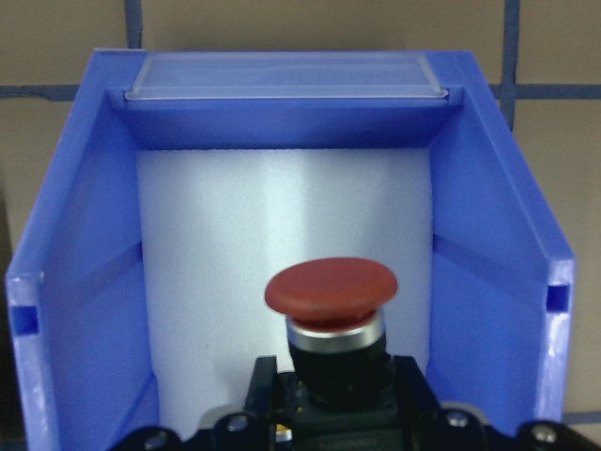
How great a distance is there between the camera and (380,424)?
11.1 centimetres

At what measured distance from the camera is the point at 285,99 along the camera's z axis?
218mm

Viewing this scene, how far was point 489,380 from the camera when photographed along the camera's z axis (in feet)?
0.698

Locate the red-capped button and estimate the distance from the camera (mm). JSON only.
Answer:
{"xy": [331, 287], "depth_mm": 139}

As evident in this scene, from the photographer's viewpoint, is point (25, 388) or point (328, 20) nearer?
point (25, 388)

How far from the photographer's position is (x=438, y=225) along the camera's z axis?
0.858ft

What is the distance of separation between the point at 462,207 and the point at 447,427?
0.145 meters

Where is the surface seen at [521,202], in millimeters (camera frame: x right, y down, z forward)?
(90, -10, 180)

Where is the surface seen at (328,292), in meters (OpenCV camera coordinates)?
(0.008, 0.021, 0.137)

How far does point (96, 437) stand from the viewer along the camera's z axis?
191mm

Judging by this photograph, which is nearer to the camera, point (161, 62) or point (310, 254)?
point (161, 62)

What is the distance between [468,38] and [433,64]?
7.3cm

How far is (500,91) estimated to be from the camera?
0.291 metres

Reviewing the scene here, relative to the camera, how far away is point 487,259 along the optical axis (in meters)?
0.208

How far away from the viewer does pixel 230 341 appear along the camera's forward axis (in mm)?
274

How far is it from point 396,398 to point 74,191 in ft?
0.474

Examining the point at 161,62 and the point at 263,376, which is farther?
the point at 161,62

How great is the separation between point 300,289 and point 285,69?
0.445ft
